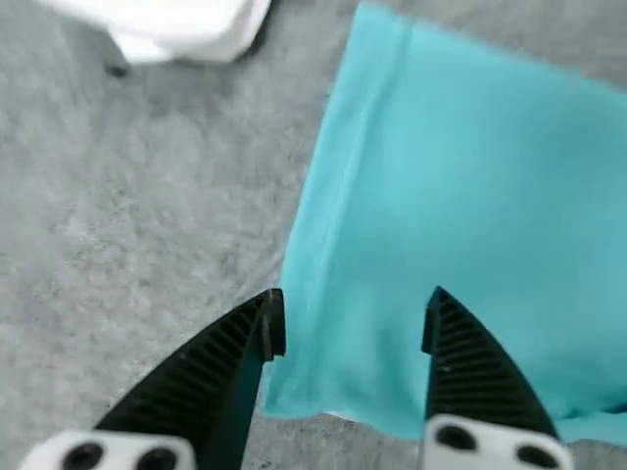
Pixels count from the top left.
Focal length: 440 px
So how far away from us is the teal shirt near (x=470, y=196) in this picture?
169 millimetres
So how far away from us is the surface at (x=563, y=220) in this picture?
171 millimetres
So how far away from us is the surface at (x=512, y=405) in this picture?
84 millimetres
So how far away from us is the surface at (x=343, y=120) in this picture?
163 millimetres
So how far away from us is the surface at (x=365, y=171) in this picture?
167 millimetres
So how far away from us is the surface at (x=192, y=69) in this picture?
159 millimetres
